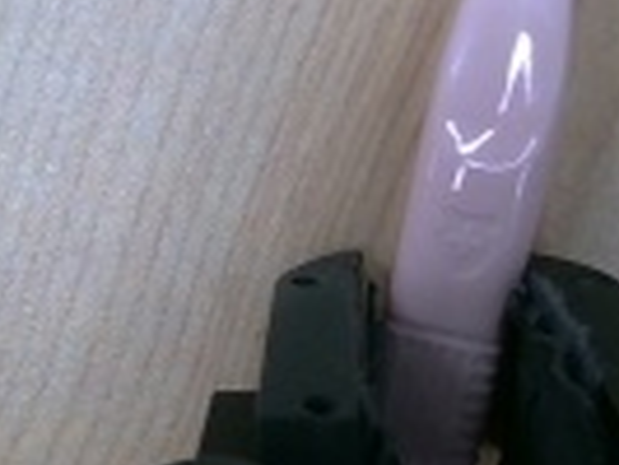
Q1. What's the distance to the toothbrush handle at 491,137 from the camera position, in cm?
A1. ~8.3 cm

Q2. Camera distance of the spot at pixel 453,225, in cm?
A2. ~8.5 cm

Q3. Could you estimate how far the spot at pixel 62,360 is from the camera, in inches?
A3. ~4.2 in

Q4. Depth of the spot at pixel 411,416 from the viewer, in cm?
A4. ~8.9 cm

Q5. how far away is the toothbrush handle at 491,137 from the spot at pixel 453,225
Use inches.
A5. ~0.3 in

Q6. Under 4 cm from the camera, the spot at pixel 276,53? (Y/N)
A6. N

